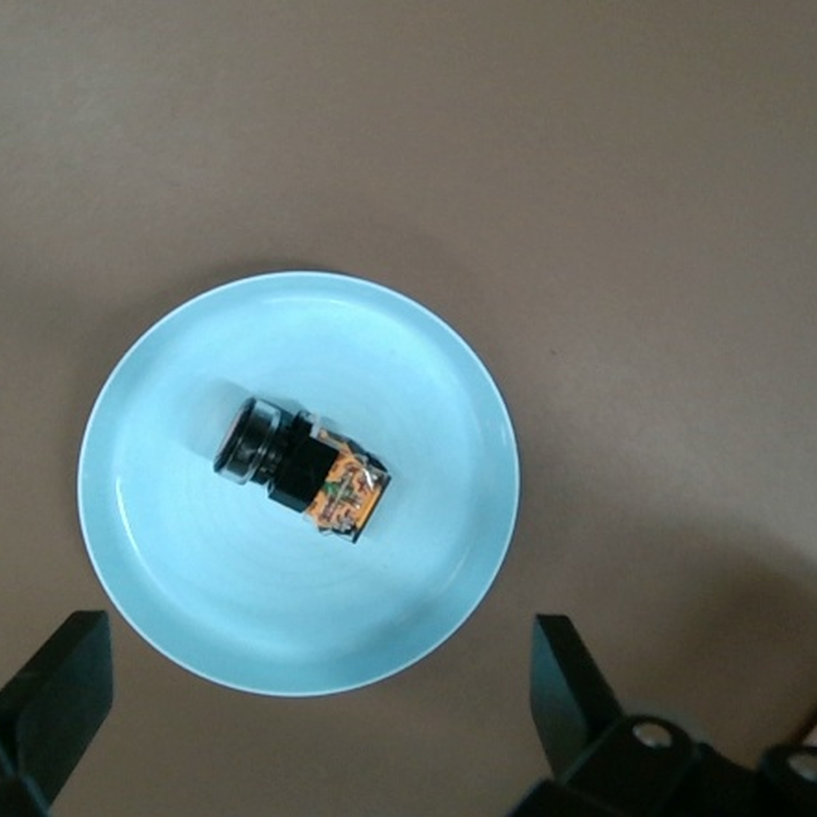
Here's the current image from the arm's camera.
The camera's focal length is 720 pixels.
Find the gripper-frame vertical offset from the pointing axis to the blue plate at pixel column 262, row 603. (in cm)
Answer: down 5.3 cm
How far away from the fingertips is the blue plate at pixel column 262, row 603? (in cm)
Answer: 16.9 cm
